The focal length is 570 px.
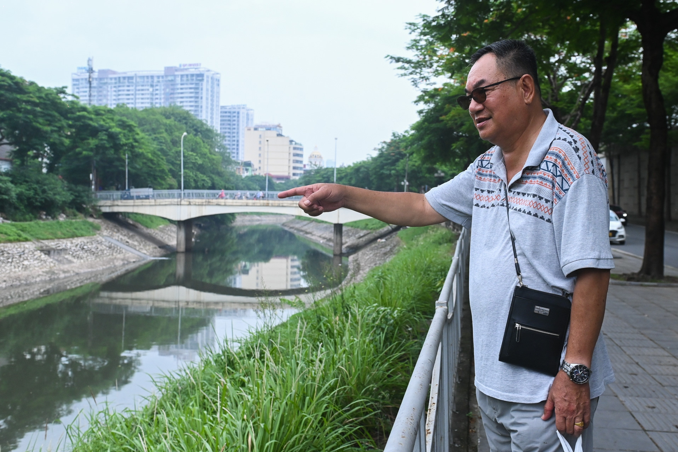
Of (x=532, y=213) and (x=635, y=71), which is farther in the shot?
(x=635, y=71)

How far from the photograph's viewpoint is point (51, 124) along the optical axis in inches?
1234

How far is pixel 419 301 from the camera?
20.7ft

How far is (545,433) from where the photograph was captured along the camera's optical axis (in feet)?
4.95

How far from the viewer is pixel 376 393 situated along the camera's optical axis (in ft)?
12.6

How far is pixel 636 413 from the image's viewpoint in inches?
136

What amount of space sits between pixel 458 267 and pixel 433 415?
2.96 m

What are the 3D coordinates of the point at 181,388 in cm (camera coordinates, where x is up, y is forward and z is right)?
(-173, 608, -168)

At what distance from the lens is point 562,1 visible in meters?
7.77

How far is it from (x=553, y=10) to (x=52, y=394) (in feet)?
35.0

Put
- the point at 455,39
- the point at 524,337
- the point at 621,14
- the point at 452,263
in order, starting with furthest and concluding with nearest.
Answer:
the point at 455,39, the point at 621,14, the point at 452,263, the point at 524,337

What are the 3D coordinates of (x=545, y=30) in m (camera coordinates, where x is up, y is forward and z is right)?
(3.26, 9.53, 3.44)

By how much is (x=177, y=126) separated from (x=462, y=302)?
5829cm

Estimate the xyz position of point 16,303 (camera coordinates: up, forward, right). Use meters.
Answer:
(-2.43, 17.83, -10.07)

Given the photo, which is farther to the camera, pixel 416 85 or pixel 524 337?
pixel 416 85

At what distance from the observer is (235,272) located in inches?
1137

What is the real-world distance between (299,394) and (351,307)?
7.03 ft

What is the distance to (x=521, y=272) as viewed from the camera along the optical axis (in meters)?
1.52

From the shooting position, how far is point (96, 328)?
52.3 ft

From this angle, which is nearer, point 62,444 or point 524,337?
point 524,337

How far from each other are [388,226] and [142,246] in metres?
15.6

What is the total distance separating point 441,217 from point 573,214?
26.0 inches

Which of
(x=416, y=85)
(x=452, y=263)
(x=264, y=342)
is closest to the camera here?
(x=452, y=263)
